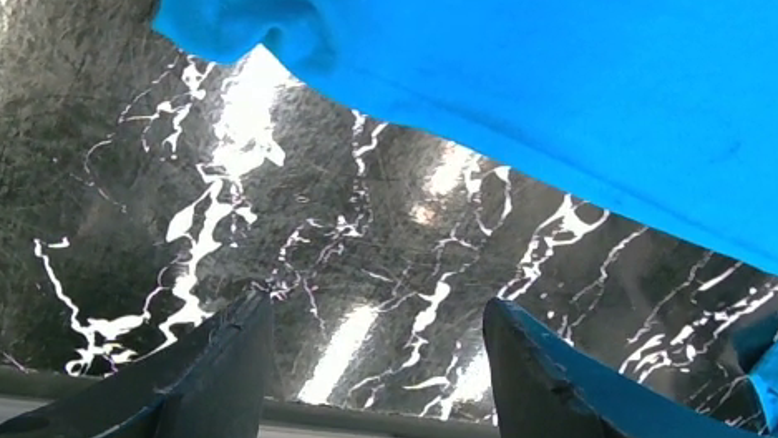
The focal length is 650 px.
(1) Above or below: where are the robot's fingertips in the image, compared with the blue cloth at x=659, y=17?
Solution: below
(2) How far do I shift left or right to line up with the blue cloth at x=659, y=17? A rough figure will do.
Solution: right: 9 cm
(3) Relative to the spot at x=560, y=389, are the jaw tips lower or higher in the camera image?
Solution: higher
